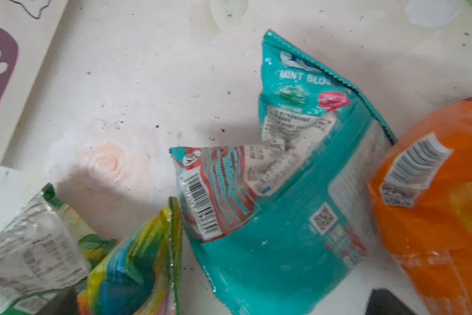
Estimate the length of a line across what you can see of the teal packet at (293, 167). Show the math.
True size ≈ 12.7 cm
Opposite edges: (202, 266), (362, 95)
Size in pixels = √((362 − 202)² + (266 − 95)²) = 234 px
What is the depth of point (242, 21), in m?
0.252
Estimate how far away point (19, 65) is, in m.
0.223
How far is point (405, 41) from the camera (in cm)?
22.8
